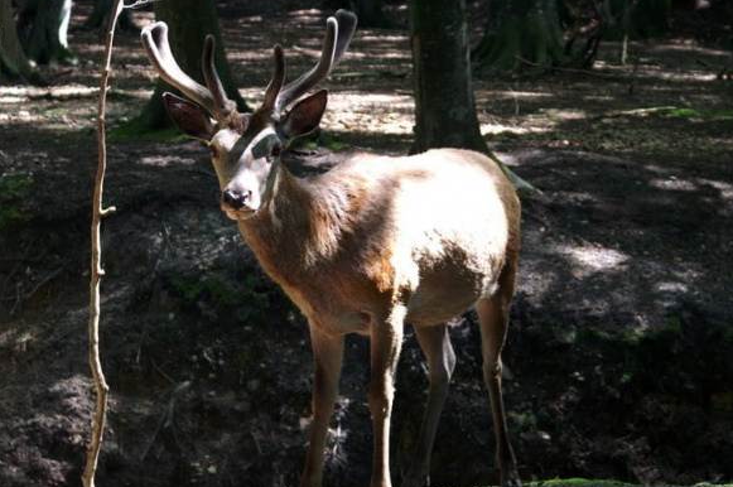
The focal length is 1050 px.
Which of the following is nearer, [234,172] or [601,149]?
[234,172]

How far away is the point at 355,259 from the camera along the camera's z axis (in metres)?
5.42

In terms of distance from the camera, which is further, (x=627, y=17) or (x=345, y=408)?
(x=627, y=17)

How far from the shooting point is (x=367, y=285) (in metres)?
5.41

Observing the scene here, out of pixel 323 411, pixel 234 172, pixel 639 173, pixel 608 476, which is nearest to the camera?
pixel 234 172

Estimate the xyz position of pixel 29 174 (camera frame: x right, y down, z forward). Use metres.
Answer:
(-3.26, -0.67, 10.21)

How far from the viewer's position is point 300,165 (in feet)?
33.2

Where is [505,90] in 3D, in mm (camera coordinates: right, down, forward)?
(2118, -2339, 16086)

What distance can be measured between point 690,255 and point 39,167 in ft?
20.6

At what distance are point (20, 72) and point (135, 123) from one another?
4.77 metres

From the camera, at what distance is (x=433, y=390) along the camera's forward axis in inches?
259

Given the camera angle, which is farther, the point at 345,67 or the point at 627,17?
the point at 627,17

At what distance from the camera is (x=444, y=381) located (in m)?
6.62

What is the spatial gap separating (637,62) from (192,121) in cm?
1434

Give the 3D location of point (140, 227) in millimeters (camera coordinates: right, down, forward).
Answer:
(-1962, -137, 9161)

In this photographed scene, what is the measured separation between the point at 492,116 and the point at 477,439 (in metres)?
6.73

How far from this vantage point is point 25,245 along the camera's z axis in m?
9.25

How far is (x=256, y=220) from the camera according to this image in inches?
203

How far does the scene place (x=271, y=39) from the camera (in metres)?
23.3

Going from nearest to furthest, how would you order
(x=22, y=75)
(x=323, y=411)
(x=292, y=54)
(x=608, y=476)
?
(x=323, y=411) < (x=608, y=476) < (x=22, y=75) < (x=292, y=54)

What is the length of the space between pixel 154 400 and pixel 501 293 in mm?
3012

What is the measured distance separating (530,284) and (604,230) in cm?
138

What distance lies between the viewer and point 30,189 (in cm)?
984
